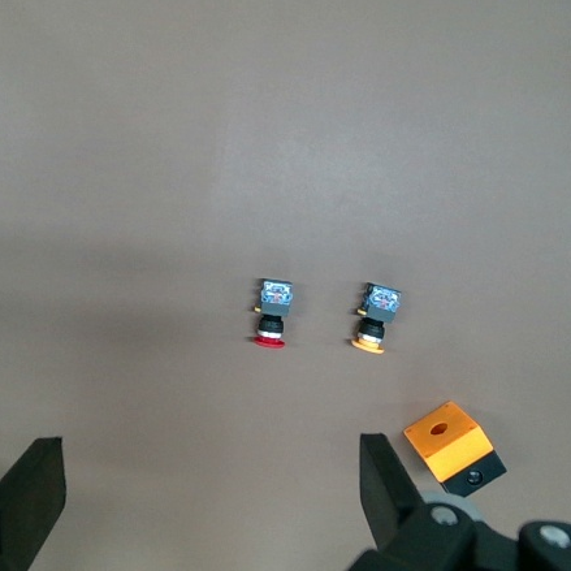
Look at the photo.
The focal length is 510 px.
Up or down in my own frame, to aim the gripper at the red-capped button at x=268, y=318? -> down
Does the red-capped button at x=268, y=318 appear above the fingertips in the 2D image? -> yes
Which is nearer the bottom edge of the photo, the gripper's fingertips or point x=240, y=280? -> the gripper's fingertips
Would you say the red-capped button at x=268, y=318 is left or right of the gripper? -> right
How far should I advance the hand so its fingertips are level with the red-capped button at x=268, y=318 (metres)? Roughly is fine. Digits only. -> 0.42
